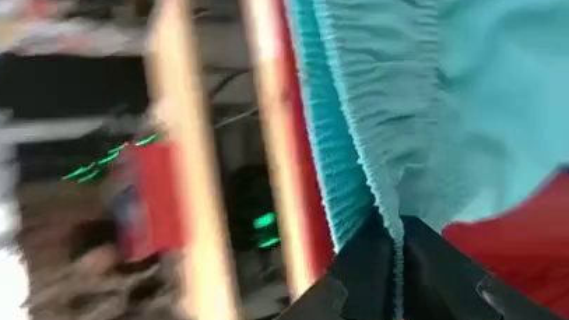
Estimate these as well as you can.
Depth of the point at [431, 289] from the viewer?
0.071 m
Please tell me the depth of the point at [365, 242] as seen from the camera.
0.088 m
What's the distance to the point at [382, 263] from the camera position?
0.078 m
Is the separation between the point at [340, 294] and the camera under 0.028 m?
No
